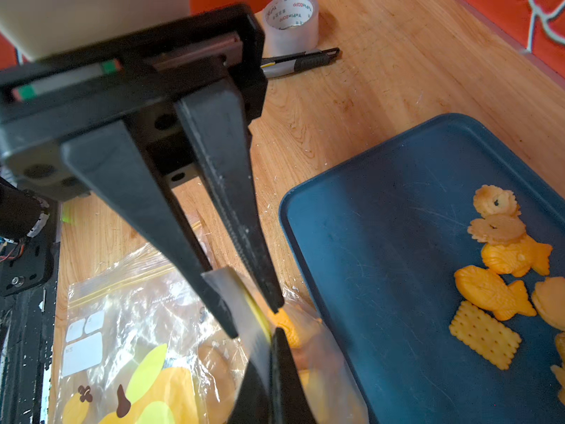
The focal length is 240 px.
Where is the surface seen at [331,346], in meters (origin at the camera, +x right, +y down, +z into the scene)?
(0.047, 0.122, 0.236)

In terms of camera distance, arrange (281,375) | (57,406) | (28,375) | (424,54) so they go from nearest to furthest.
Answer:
(281,375) → (57,406) → (28,375) → (424,54)

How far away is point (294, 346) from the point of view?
8.45 inches

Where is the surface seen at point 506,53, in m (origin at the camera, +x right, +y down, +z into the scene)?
(0.321, -0.212, 0.352)

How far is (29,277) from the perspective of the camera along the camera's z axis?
1.015 feet

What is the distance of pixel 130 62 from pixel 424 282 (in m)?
0.29

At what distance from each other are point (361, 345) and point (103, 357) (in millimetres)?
269

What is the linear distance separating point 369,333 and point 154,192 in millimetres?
241

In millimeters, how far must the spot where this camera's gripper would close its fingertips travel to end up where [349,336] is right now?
178

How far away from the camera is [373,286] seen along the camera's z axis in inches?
10.15

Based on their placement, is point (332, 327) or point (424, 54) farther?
point (424, 54)

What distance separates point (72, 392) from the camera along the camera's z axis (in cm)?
24.2

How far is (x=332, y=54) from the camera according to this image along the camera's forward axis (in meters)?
0.39

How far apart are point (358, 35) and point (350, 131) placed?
0.19 metres

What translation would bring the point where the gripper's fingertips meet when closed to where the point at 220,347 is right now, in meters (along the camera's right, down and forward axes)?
(-0.063, 0.089, 0.162)

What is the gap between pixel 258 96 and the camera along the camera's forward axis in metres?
0.10

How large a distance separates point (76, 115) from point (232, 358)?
9.93 inches

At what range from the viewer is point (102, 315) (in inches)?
10.53

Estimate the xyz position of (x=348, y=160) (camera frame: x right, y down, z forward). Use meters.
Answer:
(0.083, -0.062, 0.306)

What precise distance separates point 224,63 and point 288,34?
0.35 meters

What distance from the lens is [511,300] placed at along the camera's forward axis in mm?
226

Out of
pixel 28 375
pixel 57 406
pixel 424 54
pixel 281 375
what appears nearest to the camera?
pixel 281 375

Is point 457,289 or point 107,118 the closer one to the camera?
point 107,118

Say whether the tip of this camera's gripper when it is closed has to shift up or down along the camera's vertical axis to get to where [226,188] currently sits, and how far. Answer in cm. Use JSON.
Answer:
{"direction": "up", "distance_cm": 5.7}

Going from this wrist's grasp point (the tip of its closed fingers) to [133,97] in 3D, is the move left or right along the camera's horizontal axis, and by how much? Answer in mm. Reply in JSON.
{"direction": "left", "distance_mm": 44}

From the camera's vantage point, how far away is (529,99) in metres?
0.32

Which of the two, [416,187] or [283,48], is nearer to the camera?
[416,187]
